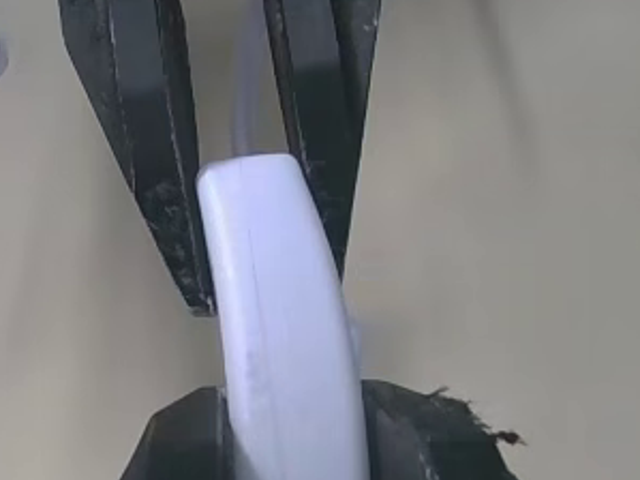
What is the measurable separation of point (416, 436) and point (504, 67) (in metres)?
0.189

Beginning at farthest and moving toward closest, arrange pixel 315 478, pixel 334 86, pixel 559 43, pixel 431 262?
1. pixel 559 43
2. pixel 431 262
3. pixel 334 86
4. pixel 315 478

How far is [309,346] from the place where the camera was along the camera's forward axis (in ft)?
0.279

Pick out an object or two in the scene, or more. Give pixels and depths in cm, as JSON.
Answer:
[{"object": "small white switch", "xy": [279, 395], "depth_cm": 8.2}]

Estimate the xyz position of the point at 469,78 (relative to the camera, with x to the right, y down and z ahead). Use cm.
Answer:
(4.1, -4.4, 24.7)

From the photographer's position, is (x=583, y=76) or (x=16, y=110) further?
(x=16, y=110)

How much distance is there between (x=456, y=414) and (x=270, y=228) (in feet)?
0.097

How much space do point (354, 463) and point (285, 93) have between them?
0.060m

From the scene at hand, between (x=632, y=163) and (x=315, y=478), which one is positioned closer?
(x=315, y=478)

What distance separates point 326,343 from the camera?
8.6 centimetres

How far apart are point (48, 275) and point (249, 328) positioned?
0.158m

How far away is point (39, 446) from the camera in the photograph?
0.192m

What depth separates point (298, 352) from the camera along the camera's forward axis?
0.085 m

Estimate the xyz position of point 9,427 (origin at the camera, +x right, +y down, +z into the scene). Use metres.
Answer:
(-0.076, 0.046, 0.197)

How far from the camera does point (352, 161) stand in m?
0.113

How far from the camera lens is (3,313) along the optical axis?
222mm

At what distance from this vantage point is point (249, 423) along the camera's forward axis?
80 millimetres

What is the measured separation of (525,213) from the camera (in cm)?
21.2
